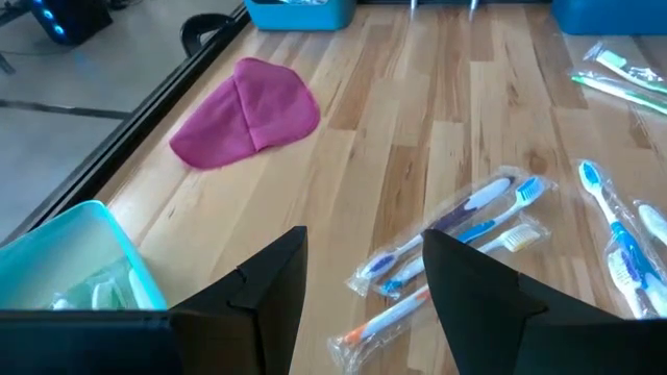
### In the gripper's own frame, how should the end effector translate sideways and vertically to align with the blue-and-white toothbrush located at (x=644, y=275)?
221 mm to the right and 90 mm down

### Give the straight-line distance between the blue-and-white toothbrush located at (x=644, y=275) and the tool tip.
266 mm

